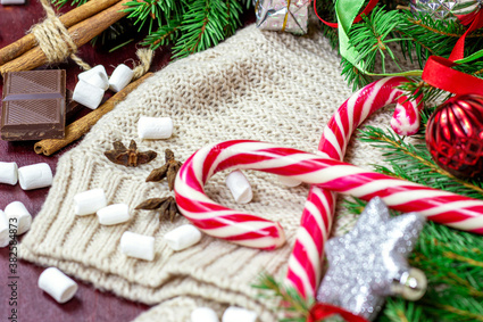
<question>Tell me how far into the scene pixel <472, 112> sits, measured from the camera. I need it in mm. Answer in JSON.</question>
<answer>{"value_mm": 305}</answer>
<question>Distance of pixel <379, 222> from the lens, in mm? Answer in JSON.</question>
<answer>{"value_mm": 297}</answer>
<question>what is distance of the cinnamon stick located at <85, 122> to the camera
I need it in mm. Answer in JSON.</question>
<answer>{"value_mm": 376}</answer>
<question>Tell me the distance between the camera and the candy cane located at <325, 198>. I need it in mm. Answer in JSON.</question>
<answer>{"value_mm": 328}</answer>
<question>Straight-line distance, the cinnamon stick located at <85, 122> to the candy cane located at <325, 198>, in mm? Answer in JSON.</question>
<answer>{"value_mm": 118}</answer>
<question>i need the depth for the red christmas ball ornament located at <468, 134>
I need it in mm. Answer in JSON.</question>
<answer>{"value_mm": 303}</answer>
